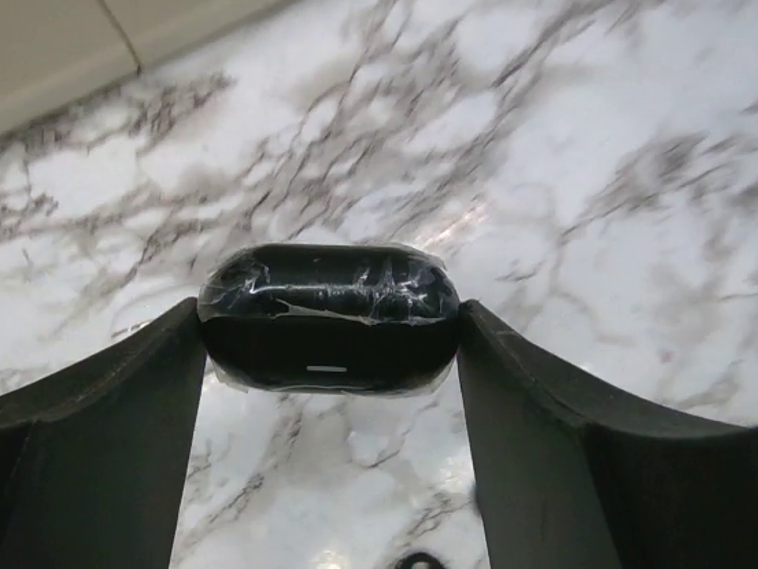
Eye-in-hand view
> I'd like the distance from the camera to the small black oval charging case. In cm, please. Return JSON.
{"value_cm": 12.8}
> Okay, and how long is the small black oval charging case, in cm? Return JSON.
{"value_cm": 6.3}
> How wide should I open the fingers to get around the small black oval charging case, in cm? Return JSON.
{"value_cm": 3.6}
